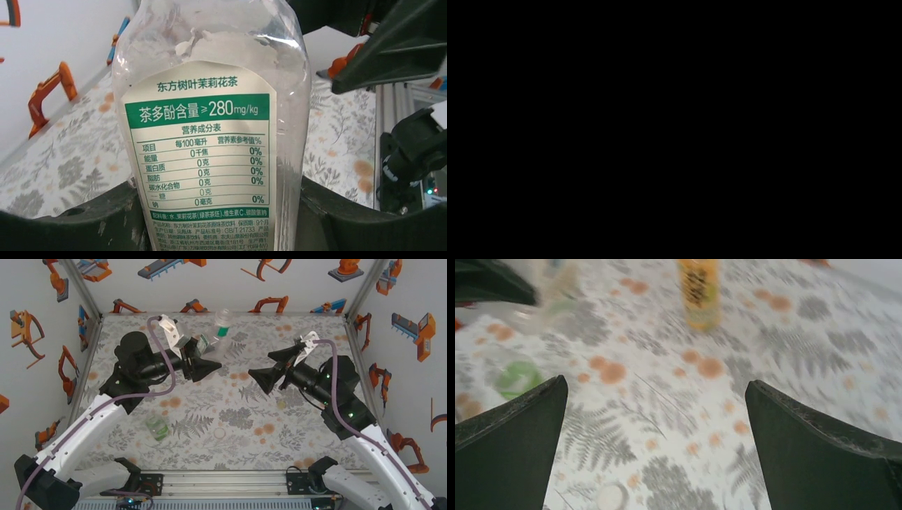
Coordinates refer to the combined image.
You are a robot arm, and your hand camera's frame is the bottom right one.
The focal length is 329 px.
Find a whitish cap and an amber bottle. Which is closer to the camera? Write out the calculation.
Whitish cap: pixel (611, 498), depth ≈ 45.5 cm
Amber bottle: pixel (699, 286), depth ≈ 51.3 cm
Comparison: 45.5 < 51.3
Closer to the camera: whitish cap
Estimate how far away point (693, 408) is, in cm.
52.0
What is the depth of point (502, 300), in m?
0.21
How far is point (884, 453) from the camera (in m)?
0.07
